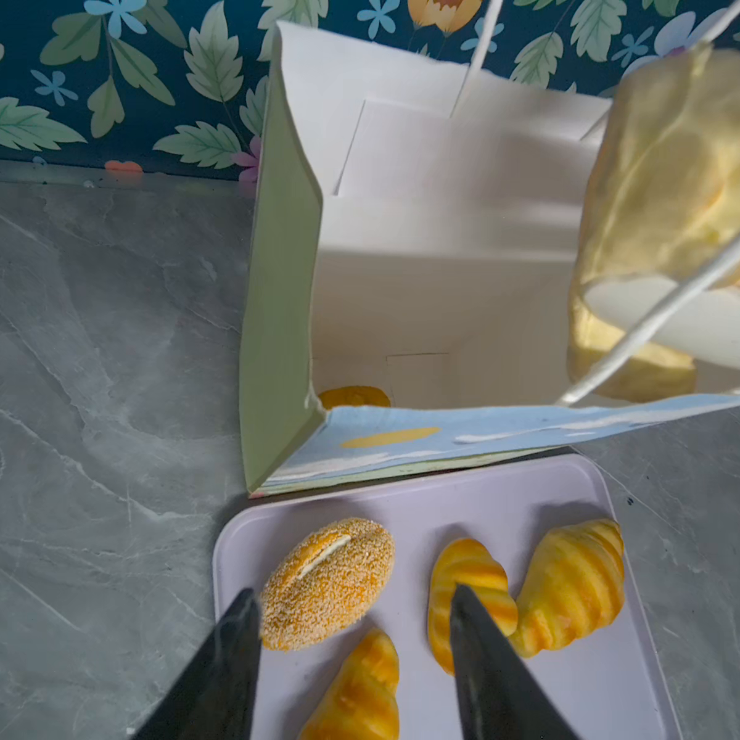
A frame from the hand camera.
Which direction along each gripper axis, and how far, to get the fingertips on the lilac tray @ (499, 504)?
It's 13.8 centimeters right, 19.2 centimeters down and 23.6 centimeters forward.
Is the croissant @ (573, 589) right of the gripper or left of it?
Should be right.
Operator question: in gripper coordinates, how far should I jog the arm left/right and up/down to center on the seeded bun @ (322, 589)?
The in-plane displacement from the gripper axis to the seeded bun @ (322, 589) amounts to 2.1 centimeters left and 15.7 centimeters down.
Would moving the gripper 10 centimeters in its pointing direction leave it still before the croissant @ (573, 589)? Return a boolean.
True
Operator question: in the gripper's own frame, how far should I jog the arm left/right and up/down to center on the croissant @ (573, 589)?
The alignment correction needed for the croissant @ (573, 589) in the end effector's frame is 18.2 centimeters right and 21.5 centimeters down.
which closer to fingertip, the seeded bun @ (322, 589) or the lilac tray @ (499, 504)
That's the seeded bun.
